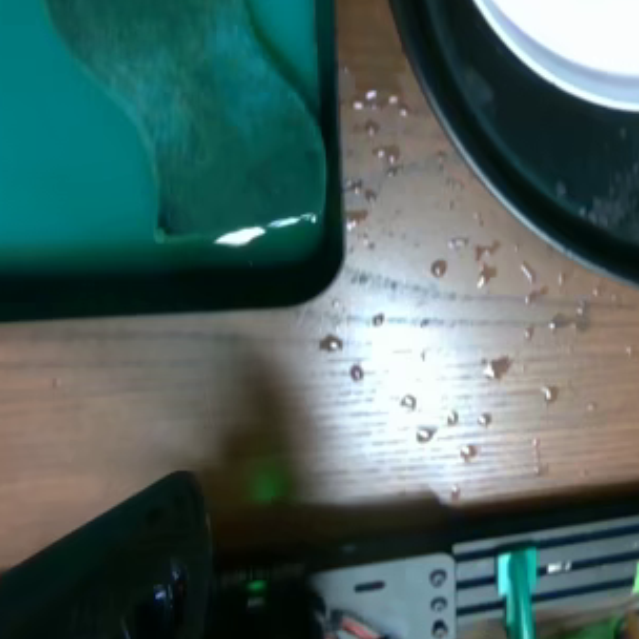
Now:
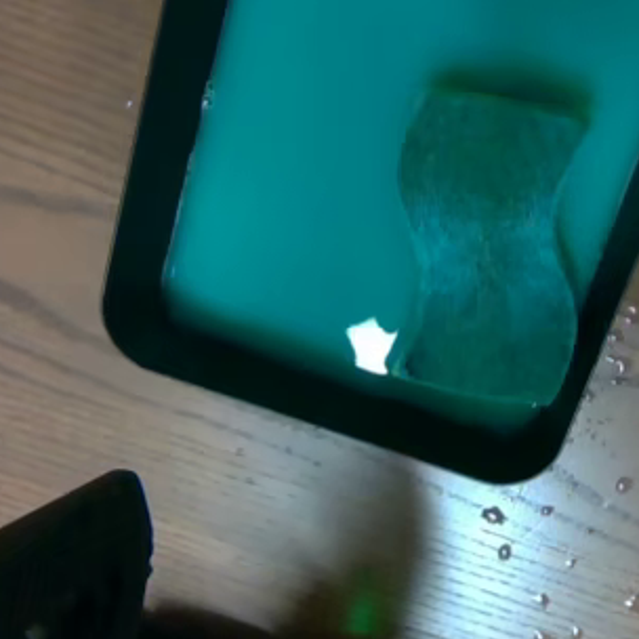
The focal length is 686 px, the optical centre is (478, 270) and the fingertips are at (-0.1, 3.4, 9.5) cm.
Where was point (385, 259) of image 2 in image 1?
[98, 127]
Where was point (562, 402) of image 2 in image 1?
[331, 206]
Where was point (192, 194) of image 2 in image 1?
out of view
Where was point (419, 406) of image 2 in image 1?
[209, 265]
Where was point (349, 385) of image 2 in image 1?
[129, 271]
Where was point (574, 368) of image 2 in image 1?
[330, 170]
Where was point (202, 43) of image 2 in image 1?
out of view
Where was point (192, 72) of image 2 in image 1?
out of view
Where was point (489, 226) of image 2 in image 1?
[175, 50]
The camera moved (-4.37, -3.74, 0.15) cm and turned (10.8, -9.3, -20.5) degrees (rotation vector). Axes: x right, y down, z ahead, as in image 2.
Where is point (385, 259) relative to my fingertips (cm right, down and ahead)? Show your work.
In image 1: (98, 127)
Lens distortion: small
Without the rotation = (98, 127) rotated by (-10.8, 9.3, 20.5) degrees = (284, 168)
Parallax in x = 284 - 385 = -101 px
Pixels from centre = 284 - 478 = -194 px
Depth = (focal length * move right - pixels from centre * move ahead) / parallax = (686 * (-4.37) - (-194) * 0.15) / (-101) = (-2997.82 - (-29.1)) / (-101) = -2968.72 / (-101) = 29.4 cm
Right of the camera = (x - centre x) * depth / focal length = (385 - 478) * 29.4 / 686 = -4.0 cm
Down from the camera = (y - centre y) * depth / focal length = (259 - 270) * 29.4 / 686 = -0.5 cm
From the fingertips = (right, down, depth) - fingertips = (-4.0, -0.5, 29.4) - (-0.1, 3.4, 9.5) = (-3.9, -3.9, 19.9) cm
Between the fingers? no
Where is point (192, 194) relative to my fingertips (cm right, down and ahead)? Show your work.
In image 1: out of view, so can't triangulate
Depth: about 28.2 cm
Right of the camera = (x - centre x) * depth / focal length = (192 - 478) * 28.2 / 686 = -11.8 cm
Down from the camera = (y - centre y) * depth / focal length = (194 - 270) * 28.2 / 686 = -3.1 cm
From the fingertips = (right, down, depth) - fingertips = (-11.8, -3.1, 28.2) - (-0.1, 3.4, 9.5) = (-11.7, -6.5, 18.7) cm
Between the fingers? no
